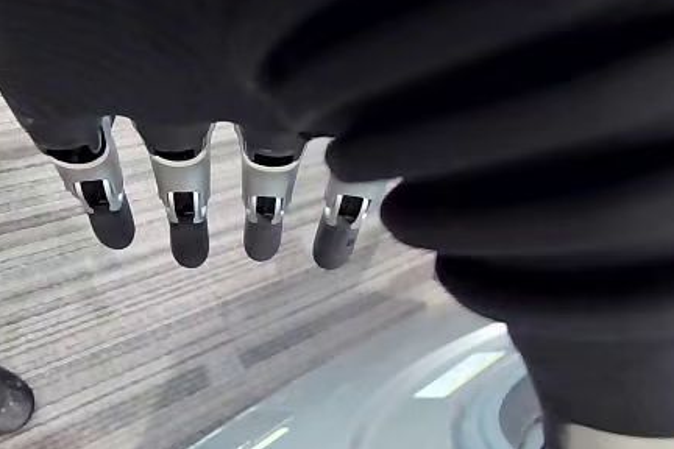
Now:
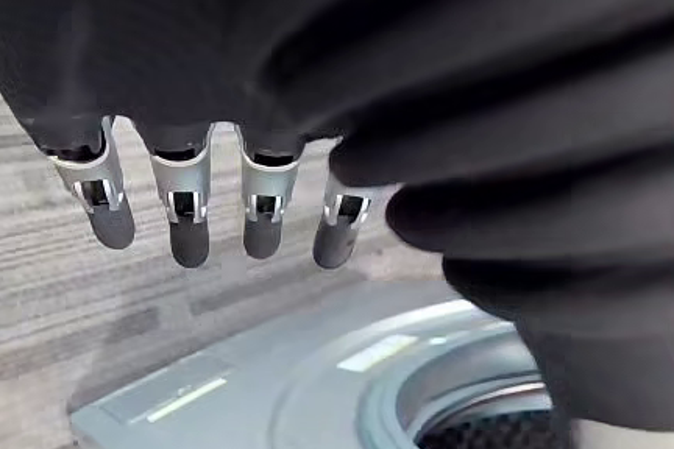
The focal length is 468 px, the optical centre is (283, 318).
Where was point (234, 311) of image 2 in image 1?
[287, 359]
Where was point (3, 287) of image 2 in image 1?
[47, 363]
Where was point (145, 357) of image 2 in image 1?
[199, 420]
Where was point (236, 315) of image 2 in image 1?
[289, 364]
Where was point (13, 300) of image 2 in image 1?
[57, 374]
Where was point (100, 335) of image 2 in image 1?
[149, 401]
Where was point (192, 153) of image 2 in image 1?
on the gripper
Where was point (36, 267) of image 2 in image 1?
[79, 338]
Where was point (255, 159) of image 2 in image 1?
on the gripper
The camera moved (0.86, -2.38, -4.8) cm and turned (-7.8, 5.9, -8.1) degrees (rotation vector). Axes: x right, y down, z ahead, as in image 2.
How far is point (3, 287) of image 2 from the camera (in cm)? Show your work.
In image 1: (47, 363)
Lens distortion: small
Without the rotation = (47, 363) rotated by (7.8, -5.9, 8.1) degrees = (-17, 261)
Parallax in y = 261 - 287 = -26 px
Pixels from centre = 261 - 318 = -57 px
Depth = (focal length * move down - pixels from centre * move ahead) / parallax = (468 * (-2.38) - (-57) * (-4.8)) / (-26) = (-1113.84 - 273.6) / (-26) = -1387.44 / (-26) = 53.4 cm
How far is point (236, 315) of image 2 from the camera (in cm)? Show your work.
In image 1: (289, 364)
Lens distortion: small
Without the rotation = (289, 364) rotated by (7.8, -5.9, 8.1) degrees = (239, 297)
Parallax in y = 297 - 315 = -18 px
Pixels from centre = 297 - 318 = -21 px
Depth = (focal length * move down - pixels from centre * move ahead) / parallax = (468 * (-2.38) - (-21) * (-4.8)) / (-18) = (-1113.84 - 100.8) / (-18) = -1214.64 / (-18) = 67.5 cm
